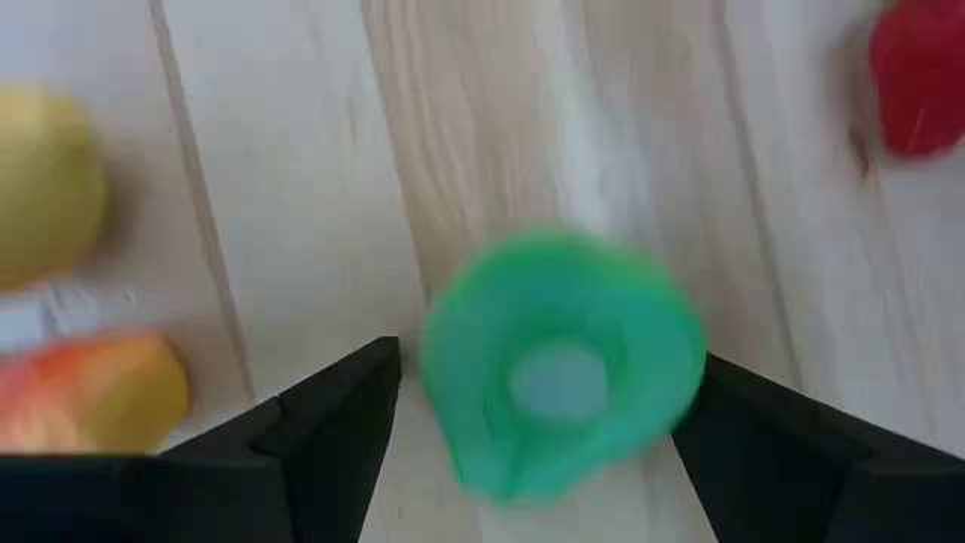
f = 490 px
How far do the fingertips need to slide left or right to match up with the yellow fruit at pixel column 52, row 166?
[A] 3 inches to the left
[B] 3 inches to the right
[A] 3 inches to the left
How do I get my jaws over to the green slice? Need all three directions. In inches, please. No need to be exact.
0 inches to the right, then 1 inch up, then 1 inch back
